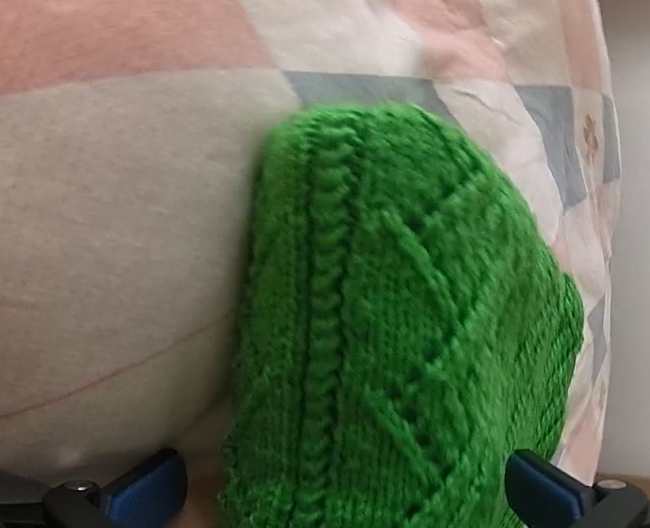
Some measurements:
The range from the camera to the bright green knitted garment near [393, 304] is 0.106 m.
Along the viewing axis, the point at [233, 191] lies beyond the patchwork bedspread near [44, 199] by 0.032 m.
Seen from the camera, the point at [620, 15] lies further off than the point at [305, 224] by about 1.449 m.
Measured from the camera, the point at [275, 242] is 0.107 m away.
